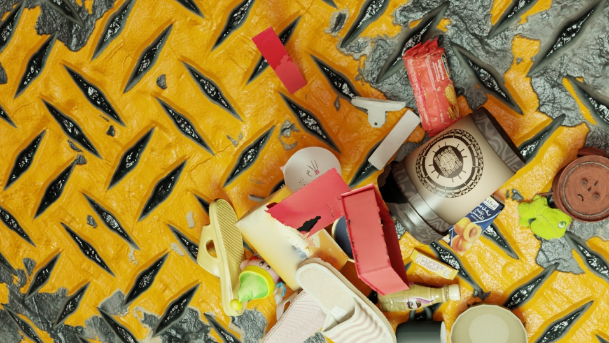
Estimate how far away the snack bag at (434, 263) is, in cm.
118.8
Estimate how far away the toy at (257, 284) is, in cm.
122.6
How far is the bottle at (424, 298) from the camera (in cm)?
118.8
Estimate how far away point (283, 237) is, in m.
1.126
